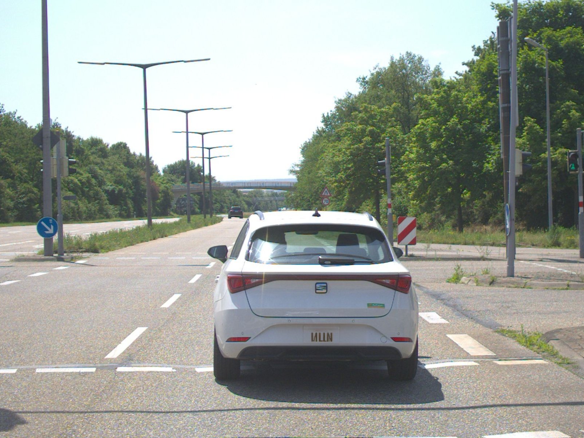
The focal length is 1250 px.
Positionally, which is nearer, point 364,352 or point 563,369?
point 364,352

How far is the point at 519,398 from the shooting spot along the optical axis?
31.8 feet

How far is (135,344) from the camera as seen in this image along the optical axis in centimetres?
1348

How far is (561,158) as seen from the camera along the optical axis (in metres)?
45.1

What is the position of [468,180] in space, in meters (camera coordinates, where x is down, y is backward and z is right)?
(-1.85, -59.50, 8.43)

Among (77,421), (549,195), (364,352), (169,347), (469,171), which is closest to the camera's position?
(77,421)

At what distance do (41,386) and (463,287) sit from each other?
510 inches

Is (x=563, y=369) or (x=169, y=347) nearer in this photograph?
(x=563, y=369)

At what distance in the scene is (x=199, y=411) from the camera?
921 cm

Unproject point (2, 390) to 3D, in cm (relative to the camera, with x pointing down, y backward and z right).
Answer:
(138, -1021, -236)

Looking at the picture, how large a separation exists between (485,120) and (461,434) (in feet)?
174

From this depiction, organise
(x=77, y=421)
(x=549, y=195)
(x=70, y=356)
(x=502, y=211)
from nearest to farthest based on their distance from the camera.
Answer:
1. (x=77, y=421)
2. (x=70, y=356)
3. (x=549, y=195)
4. (x=502, y=211)

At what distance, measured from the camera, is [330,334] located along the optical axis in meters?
9.61

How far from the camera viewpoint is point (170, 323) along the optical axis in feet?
52.5

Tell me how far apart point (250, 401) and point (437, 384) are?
181cm

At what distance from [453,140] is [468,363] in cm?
4990

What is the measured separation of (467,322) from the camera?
51.8 ft

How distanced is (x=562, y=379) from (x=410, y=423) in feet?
7.89

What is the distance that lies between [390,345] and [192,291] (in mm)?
12206

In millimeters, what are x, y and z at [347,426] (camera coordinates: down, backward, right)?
(1435, -8694, 388)

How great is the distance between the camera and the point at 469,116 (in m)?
58.9

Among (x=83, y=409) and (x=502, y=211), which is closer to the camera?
(x=83, y=409)

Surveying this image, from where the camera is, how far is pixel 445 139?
60.8 meters
